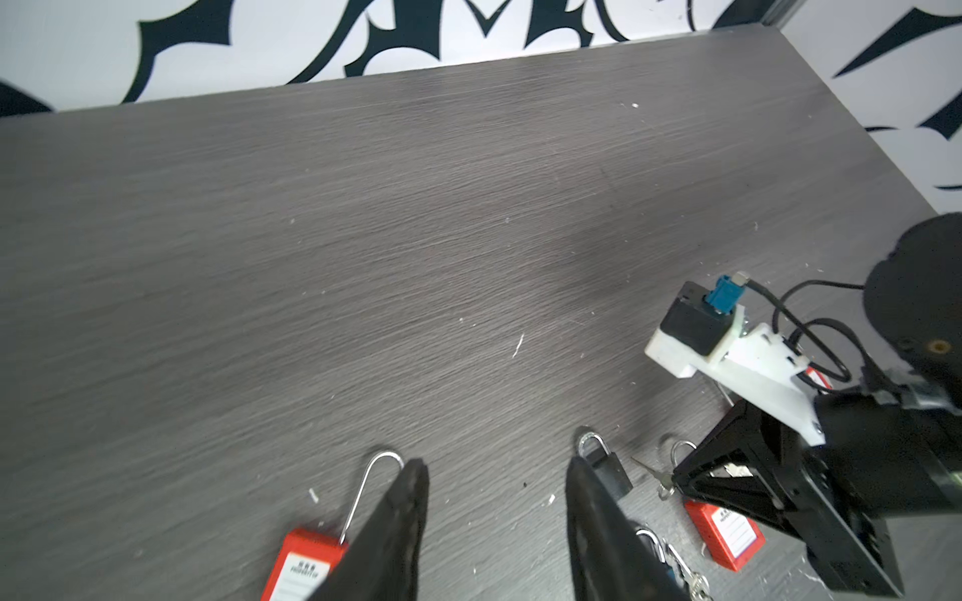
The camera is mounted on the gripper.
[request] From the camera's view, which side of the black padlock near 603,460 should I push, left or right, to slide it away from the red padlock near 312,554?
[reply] left
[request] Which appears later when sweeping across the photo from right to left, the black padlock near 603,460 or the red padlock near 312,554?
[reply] the red padlock
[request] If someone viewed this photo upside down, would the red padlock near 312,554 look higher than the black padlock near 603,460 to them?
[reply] yes
